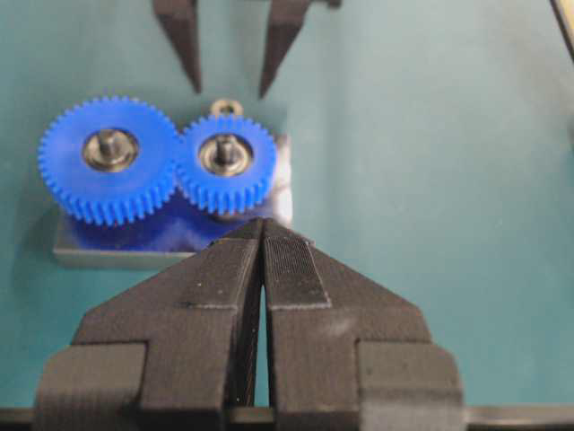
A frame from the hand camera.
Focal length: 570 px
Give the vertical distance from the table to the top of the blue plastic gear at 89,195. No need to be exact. 68 mm
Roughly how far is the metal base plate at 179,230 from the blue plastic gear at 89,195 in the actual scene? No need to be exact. 69 mm
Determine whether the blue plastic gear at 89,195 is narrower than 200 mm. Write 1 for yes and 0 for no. 1
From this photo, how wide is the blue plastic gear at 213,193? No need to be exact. 59 mm
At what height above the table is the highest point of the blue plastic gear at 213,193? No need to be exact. 69 mm
